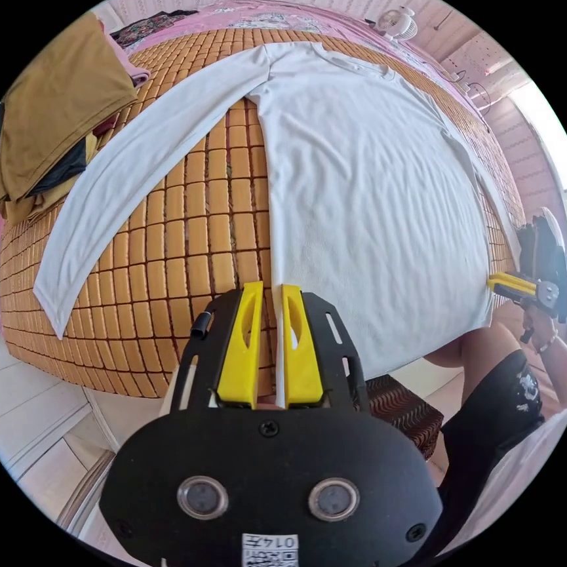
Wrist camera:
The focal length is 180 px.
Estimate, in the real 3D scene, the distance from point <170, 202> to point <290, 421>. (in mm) 226 millimetres.
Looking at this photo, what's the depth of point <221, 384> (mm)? 62 millimetres.
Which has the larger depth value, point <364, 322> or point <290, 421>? Point <364, 322>.
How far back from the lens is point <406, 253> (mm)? 222 millimetres.
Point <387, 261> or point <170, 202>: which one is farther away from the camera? Point <387, 261>.
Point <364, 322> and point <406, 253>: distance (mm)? 114 millimetres.
